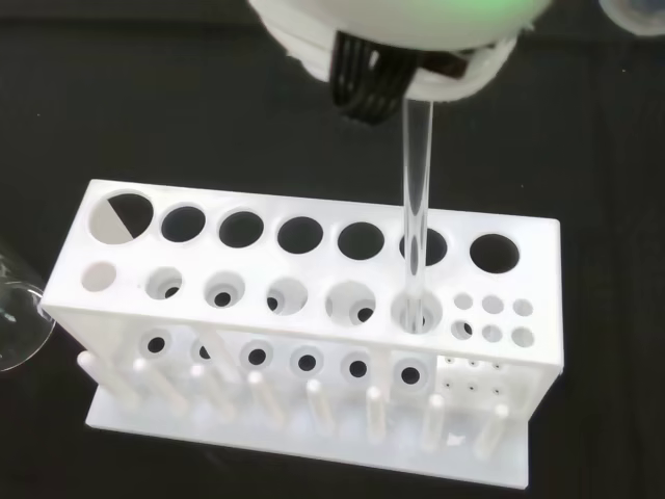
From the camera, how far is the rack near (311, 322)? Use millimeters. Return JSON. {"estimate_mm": 275}
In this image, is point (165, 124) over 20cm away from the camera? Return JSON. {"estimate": true}
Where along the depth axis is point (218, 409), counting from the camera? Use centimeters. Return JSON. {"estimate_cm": 32.6}
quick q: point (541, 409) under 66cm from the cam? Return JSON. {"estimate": true}
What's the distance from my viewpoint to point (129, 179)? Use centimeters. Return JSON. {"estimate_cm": 43.4}
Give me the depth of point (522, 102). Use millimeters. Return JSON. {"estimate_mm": 447}
